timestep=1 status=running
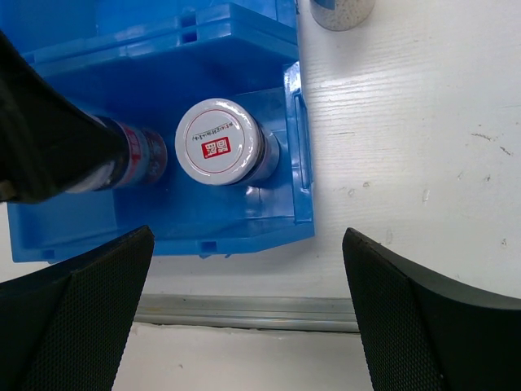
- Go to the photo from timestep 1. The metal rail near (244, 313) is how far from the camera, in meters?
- approximately 0.331 meters
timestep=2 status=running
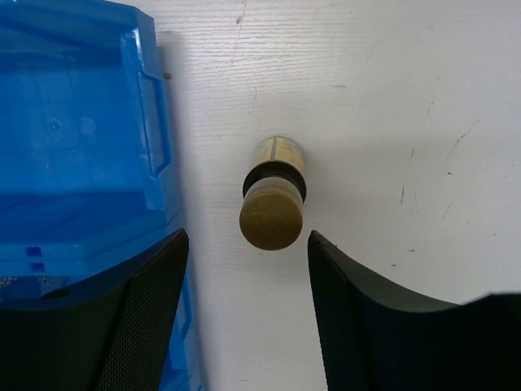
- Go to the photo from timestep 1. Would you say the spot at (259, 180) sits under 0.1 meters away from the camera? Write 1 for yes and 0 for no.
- 0
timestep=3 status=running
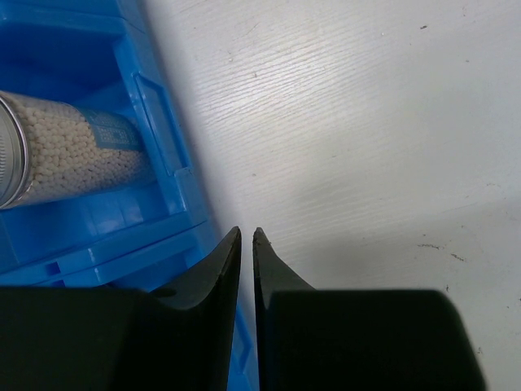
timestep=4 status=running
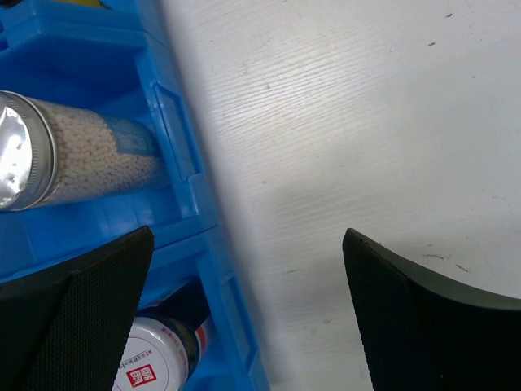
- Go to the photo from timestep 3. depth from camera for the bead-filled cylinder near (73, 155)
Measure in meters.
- approximately 0.168 meters
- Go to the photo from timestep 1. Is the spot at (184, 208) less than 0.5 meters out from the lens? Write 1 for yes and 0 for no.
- 1
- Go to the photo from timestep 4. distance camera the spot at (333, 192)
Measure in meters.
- approximately 0.261 meters
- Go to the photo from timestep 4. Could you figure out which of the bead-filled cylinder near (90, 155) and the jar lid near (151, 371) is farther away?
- the jar lid
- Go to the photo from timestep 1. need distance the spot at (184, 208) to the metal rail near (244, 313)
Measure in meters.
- approximately 0.127 meters
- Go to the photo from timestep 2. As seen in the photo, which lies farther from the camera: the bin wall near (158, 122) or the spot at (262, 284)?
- the spot at (262, 284)
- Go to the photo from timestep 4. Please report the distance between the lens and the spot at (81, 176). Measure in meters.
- approximately 0.172 meters
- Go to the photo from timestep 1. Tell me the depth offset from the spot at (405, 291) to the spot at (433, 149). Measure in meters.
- approximately 0.195 meters
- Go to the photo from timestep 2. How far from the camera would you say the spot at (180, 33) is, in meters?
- approximately 0.257 meters
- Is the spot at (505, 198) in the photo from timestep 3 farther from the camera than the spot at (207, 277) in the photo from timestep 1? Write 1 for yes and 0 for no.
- 0
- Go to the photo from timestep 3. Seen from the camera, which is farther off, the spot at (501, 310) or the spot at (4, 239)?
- the spot at (4, 239)
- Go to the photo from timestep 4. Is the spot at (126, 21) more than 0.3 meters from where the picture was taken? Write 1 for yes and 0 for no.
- 0
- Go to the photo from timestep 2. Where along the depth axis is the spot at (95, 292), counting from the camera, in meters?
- approximately 0.075 meters
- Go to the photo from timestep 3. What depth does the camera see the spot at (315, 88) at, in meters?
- approximately 0.246 meters
